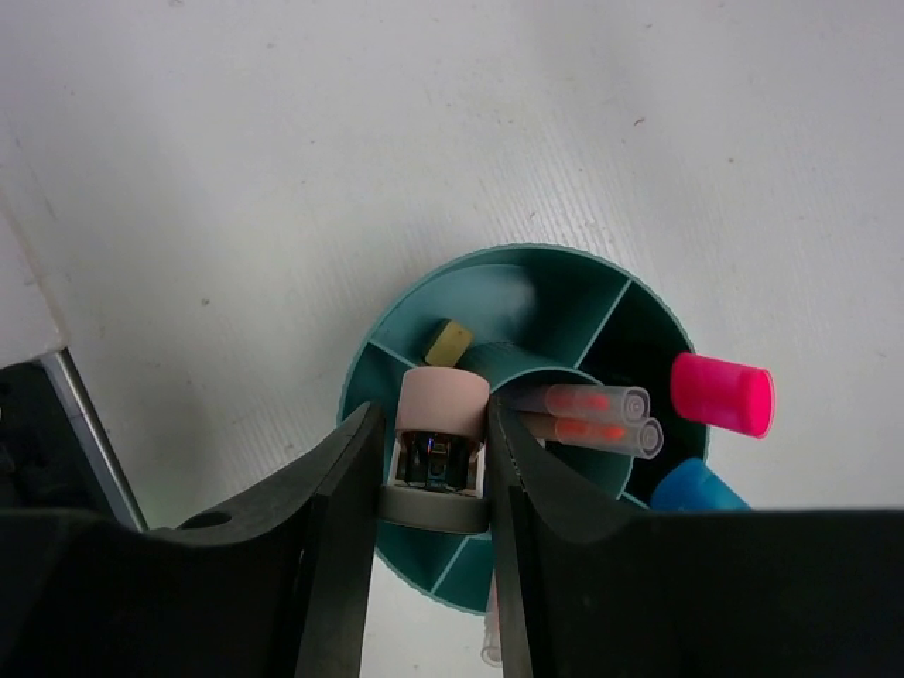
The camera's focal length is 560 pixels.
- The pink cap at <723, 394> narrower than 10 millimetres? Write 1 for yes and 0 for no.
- 0
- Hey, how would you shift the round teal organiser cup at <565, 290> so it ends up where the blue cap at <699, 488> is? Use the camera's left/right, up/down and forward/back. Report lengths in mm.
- 42 millimetres to the right / 79 millimetres down / 48 millimetres back.
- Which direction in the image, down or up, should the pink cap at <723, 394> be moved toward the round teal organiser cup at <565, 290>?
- Up.
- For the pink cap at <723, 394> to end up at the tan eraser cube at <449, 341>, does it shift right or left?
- Left.
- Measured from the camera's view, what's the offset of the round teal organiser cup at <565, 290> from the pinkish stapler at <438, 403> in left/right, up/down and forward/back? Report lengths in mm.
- 55 millimetres to the right / 38 millimetres up / 128 millimetres forward.
